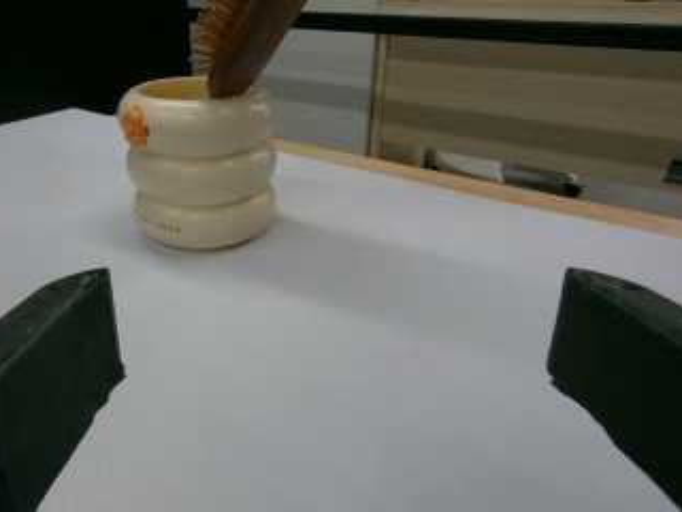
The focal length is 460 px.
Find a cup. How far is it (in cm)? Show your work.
Location: (203, 154)
Opposite edges: (126, 165), (275, 159)
Span in the image = sqrt((275 - 126)^2 + (165 - 159)^2) = 149 px
True span: about 9.7 cm
Distance from the camera = focal length * true span / span in the image = 460 * 9.7 / 149 = 29.9 cm
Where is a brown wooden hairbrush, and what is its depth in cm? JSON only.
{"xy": [239, 26], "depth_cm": 24.3}
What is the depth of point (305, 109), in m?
1.59
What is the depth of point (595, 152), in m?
1.23
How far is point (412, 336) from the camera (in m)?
0.24
